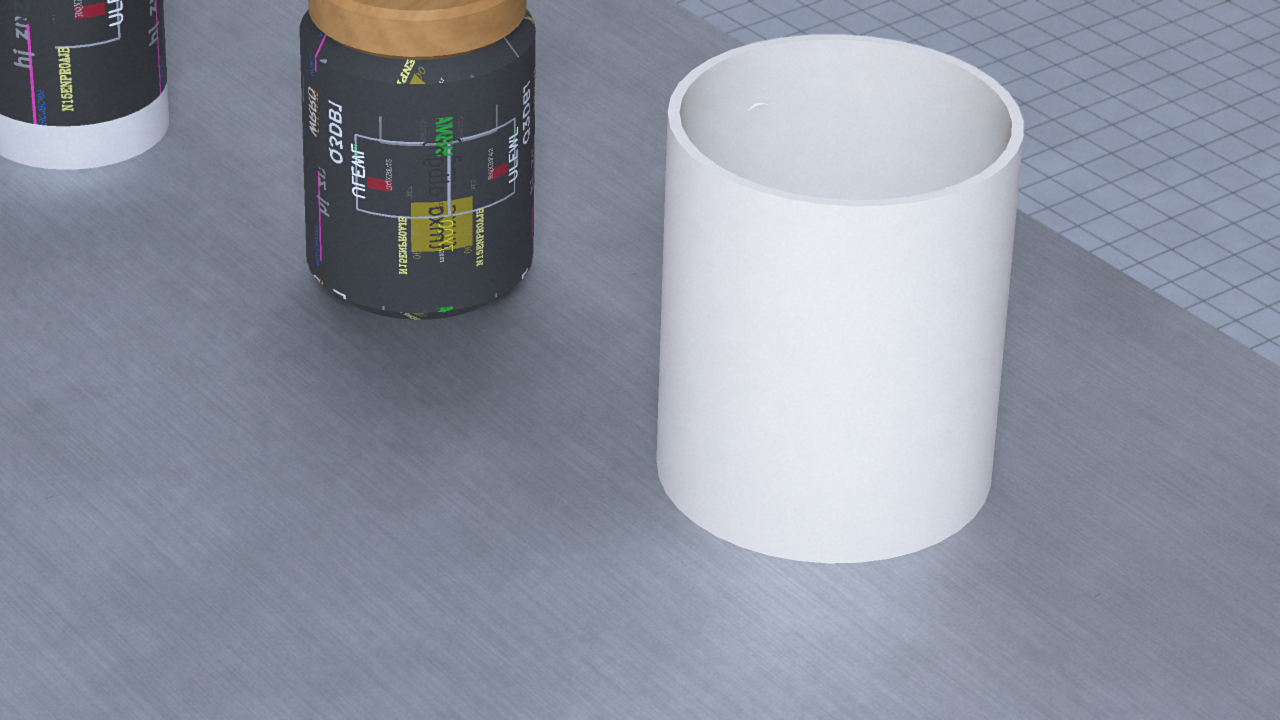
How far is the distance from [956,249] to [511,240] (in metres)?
0.174

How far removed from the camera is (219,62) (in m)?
1.159

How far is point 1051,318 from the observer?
3.411ft

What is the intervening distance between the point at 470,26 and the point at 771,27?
1.604 meters

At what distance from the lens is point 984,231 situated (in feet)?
2.952

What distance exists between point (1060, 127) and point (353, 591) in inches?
62.78

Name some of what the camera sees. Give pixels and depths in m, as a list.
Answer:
- mug (835, 302): 0.893 m

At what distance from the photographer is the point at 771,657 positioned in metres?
0.901

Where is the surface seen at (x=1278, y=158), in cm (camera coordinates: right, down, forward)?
(42.9, -13.5, 243.0)

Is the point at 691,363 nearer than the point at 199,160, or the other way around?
the point at 691,363

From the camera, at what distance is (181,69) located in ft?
3.786

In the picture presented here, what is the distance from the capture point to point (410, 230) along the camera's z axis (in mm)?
1008

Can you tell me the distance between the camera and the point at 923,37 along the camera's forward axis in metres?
2.565

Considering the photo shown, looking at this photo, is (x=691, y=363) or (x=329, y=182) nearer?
(x=691, y=363)

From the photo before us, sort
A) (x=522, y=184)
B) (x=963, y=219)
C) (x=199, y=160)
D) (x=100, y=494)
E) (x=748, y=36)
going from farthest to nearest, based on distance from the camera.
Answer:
1. (x=748, y=36)
2. (x=199, y=160)
3. (x=522, y=184)
4. (x=100, y=494)
5. (x=963, y=219)

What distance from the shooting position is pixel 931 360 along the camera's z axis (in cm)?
90.9

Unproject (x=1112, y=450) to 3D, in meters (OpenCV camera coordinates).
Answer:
(0.128, 0.025, 0.983)

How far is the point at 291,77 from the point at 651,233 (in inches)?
5.80
